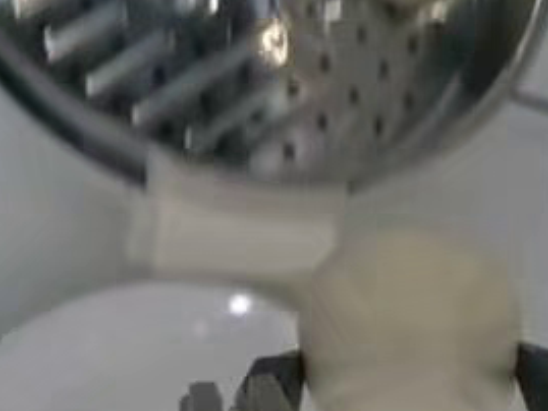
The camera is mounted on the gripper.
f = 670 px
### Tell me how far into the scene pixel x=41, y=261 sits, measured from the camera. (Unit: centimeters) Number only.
45.6

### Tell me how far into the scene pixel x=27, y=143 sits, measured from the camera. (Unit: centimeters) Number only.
46.2

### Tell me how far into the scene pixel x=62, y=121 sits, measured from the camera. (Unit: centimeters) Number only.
32.8

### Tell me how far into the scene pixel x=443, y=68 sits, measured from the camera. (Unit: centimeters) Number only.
38.0

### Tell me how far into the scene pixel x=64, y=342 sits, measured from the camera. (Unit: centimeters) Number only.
44.4

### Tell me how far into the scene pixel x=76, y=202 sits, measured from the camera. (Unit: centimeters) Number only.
46.5

